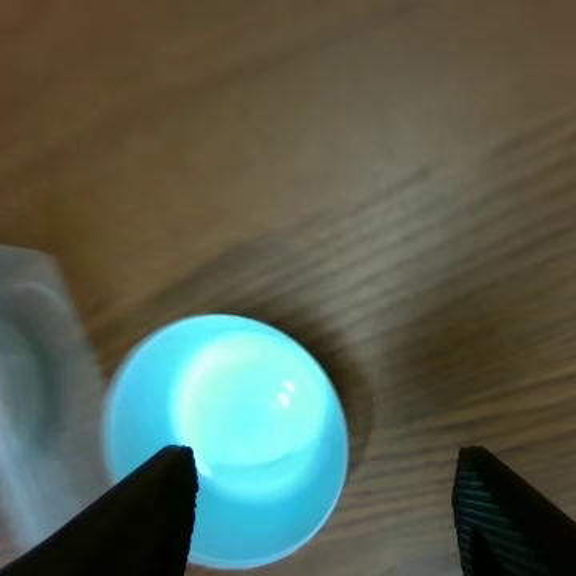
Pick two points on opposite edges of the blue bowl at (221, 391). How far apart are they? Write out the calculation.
Actual size ≈ 12.5 cm
Opposite edges: (141, 344), (318, 528)
Size in the image = √((318 − 141)² + (528 − 344)²) = 255 px
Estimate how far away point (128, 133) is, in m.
0.32
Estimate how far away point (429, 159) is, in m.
0.28
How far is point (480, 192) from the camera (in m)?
0.28
